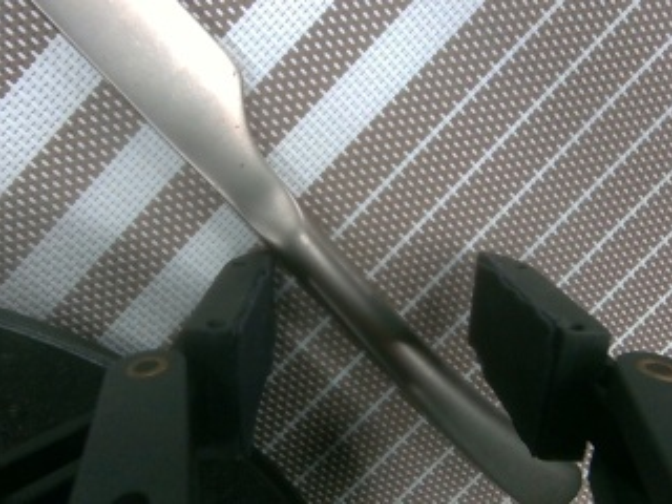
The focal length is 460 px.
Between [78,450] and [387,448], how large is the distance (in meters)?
0.080

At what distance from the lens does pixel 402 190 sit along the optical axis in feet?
0.353

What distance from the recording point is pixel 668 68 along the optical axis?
0.111 m

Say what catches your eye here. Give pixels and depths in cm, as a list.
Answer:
- knife (248,177): 9.8 cm

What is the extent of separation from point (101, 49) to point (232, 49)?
1.01 inches

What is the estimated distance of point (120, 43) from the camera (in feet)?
0.298

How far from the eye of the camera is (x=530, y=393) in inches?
2.86

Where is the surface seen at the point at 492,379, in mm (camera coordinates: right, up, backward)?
(30, -24, -86)

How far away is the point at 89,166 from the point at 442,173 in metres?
0.079

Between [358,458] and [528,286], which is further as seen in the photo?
[358,458]

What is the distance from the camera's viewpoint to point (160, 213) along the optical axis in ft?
0.330

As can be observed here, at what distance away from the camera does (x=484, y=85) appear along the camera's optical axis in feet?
0.345

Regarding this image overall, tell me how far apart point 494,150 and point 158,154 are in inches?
3.03

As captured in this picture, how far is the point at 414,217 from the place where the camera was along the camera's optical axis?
0.109 metres

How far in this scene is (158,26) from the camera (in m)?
0.092

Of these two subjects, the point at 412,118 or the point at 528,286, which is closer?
the point at 528,286

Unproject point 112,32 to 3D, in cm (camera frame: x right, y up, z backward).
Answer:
(-4.5, 4.4, -9.1)
